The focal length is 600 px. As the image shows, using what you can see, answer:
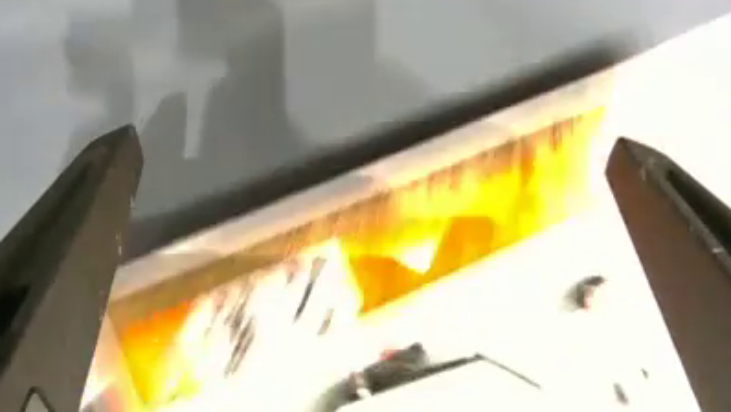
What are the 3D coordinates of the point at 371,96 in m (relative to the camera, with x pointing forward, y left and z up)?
(0.193, -0.002, 0.035)

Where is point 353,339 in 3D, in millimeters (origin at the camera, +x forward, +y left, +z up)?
(182, 4, -40)

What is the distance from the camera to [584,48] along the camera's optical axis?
0.669 ft

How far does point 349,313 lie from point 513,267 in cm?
5.3

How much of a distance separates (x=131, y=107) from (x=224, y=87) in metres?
0.03

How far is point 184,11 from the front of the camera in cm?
18.7

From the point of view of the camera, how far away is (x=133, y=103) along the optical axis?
0.18m

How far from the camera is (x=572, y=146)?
19.4 centimetres

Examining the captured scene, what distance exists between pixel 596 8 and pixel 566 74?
2.6 centimetres

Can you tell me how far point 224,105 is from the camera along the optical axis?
0.19 metres

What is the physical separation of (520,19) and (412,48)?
0.04m

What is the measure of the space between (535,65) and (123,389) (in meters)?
0.16

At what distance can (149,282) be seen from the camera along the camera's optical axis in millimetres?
173

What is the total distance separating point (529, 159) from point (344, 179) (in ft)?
0.19

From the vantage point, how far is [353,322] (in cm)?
18.1

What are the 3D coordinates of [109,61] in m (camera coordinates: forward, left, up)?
(0.180, 0.079, 0.044)

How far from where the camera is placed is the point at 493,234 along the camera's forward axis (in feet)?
0.62

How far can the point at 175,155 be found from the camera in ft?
0.60
